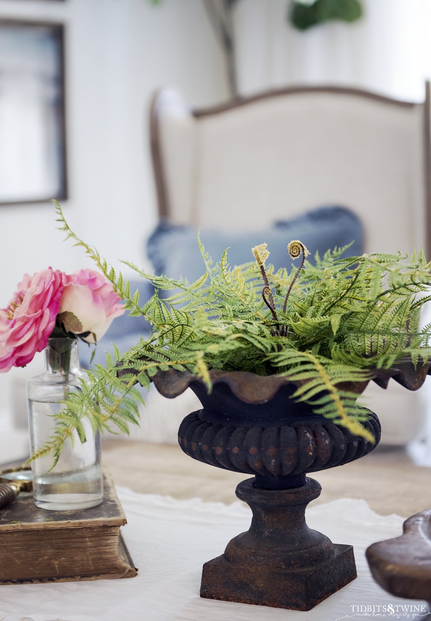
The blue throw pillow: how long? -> 41.0 cm
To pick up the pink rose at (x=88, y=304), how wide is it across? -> 6.9 cm
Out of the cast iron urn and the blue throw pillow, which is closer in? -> The cast iron urn
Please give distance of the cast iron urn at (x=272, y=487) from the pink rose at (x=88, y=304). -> 24.1 cm
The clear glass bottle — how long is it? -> 16.5 cm
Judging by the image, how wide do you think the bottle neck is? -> 3.2 cm
